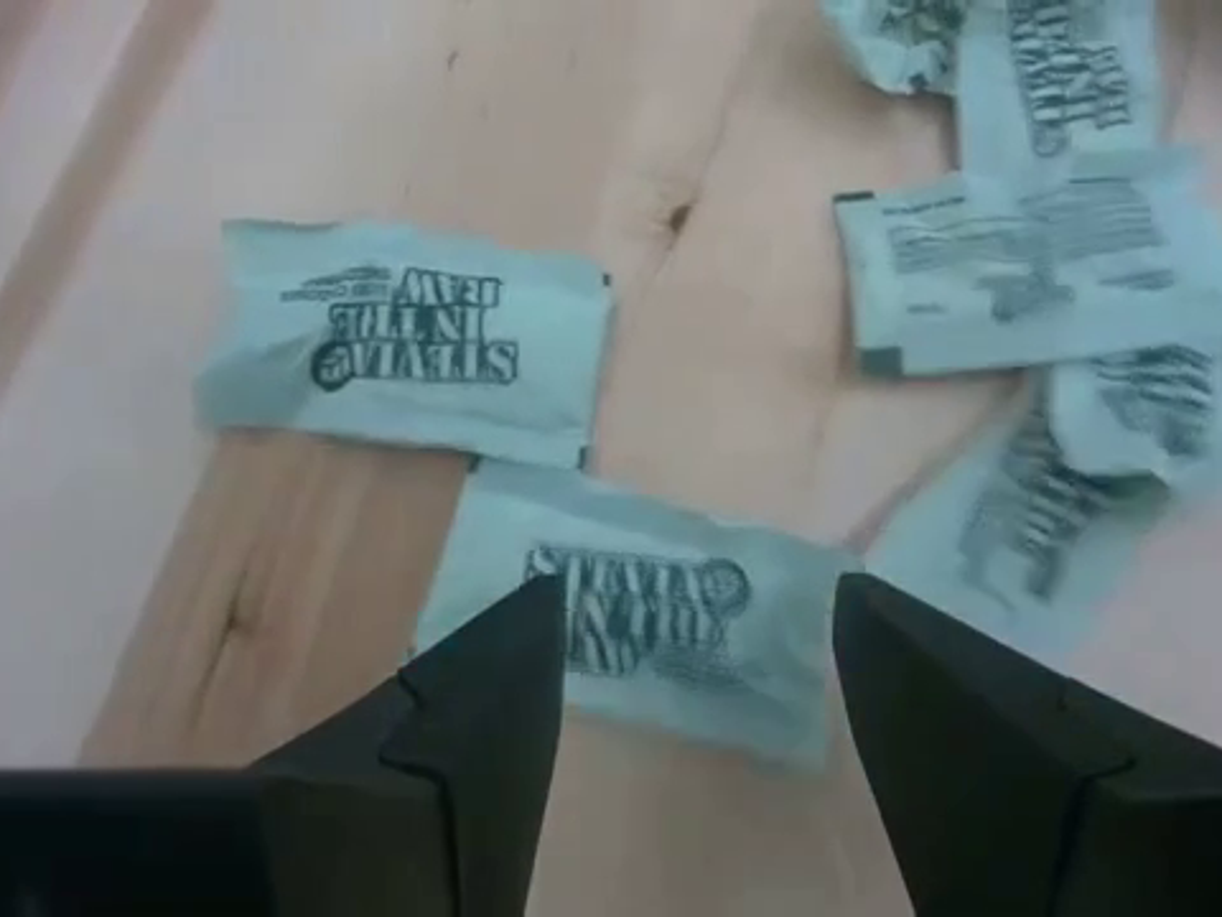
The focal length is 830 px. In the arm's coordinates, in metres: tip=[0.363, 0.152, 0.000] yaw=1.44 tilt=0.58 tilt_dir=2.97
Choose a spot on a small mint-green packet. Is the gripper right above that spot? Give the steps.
Small mint-green packet: pixel (413, 340)
Where the gripper would land: (694, 608)
Gap right in the picture ≈ -0.043 m
Gap up in the picture ≈ 0.041 m
Picture right, in the arm's axes = (cos(yaw), sin(yaw)) = (cos(1.44), sin(1.44)) = (0.130, 0.991)
Picture up, in the arm's axes = (-sin(yaw), cos(yaw)) = (-0.991, 0.130)
Move = gap right · picture right + gap up · picture up = -0.043 · (0.130, 0.991) + 0.041 · (-0.991, 0.130) = (-0.046, -0.037) m
Target = tip + move = (0.363, 0.152) + (-0.046, -0.037) = (0.317, 0.115) m
Distance to move = √((-0.046)² + (-0.037)²) = 0.059 m
Lined up (within 0.02 m)? 0.059 ≥ 0.02, so no
